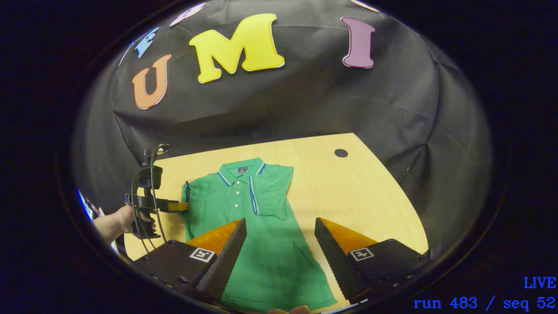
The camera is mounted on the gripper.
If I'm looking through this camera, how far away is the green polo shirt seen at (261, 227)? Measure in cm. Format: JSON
{"answer_cm": 29.5}
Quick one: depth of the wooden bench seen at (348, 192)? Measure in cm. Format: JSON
{"answer_cm": 36.3}
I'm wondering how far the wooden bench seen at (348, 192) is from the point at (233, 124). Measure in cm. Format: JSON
{"answer_cm": 53.2}
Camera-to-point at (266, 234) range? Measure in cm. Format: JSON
{"answer_cm": 28.0}
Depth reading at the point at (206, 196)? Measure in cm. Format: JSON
{"answer_cm": 38.7}
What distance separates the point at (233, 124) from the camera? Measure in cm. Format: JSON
{"answer_cm": 56.6}
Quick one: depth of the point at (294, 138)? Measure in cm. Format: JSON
{"answer_cm": 63.6}
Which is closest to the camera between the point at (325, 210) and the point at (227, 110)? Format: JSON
{"answer": "point at (325, 210)"}
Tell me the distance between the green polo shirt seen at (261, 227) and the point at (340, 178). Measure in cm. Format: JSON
{"answer_cm": 28.6}
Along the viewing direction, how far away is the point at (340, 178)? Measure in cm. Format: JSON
{"answer_cm": 41.0}
